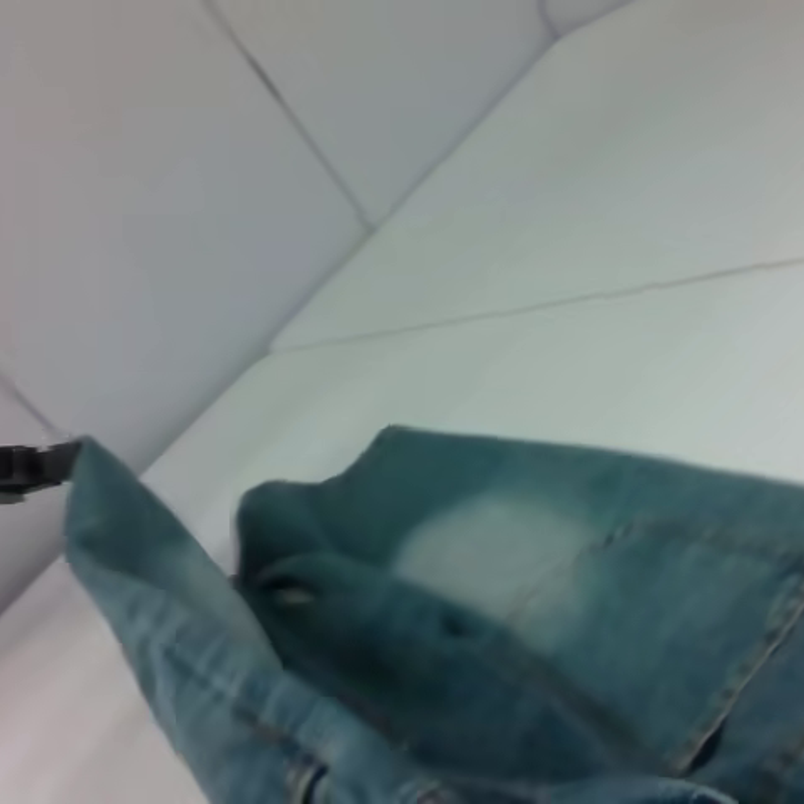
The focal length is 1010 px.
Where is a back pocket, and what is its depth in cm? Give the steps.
Location: (669, 612)
Edges: (592, 698), (722, 532)
Apparent size = sqrt((722 - 592)^2 + (698 - 532)^2) = 211 px
Real size ≈ 8.1 cm
Distance = focal length * real size / apparent size = 1010 * 8.1 / 211 = 38.8 cm
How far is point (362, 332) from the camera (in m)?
0.895
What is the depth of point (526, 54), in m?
1.255
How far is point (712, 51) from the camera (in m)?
0.905
